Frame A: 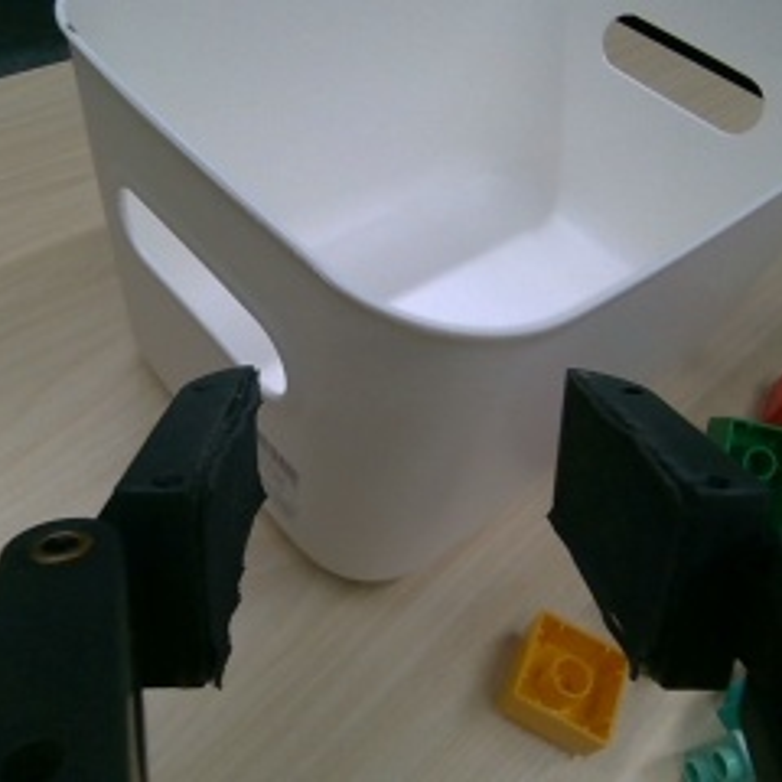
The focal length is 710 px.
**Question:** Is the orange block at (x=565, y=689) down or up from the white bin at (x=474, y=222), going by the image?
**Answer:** down

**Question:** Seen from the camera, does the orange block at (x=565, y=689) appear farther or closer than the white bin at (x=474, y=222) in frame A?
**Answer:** closer

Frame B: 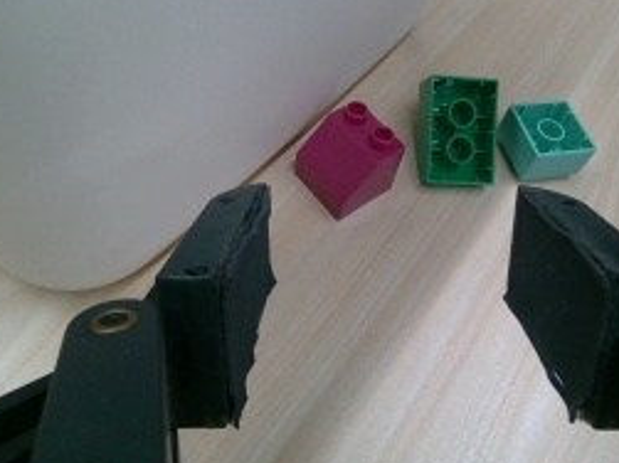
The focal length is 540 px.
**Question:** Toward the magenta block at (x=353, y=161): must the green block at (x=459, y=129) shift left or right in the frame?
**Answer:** left

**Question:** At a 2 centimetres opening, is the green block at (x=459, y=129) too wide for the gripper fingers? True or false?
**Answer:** true

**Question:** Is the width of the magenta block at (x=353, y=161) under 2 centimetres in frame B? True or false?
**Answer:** false

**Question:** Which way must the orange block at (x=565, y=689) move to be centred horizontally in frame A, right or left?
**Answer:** left

